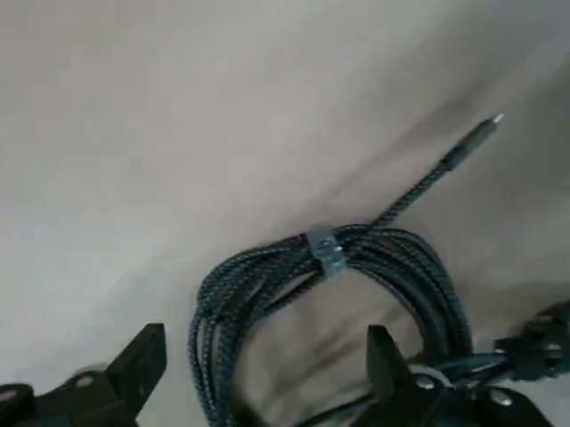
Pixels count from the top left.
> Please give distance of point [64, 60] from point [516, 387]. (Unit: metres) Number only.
0.288
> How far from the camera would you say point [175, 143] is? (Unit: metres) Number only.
0.176
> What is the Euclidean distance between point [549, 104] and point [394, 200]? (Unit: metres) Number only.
0.086
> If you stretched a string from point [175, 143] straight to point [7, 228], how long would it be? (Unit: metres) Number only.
0.104
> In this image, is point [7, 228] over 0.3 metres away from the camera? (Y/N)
N
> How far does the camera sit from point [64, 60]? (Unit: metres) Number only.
0.174
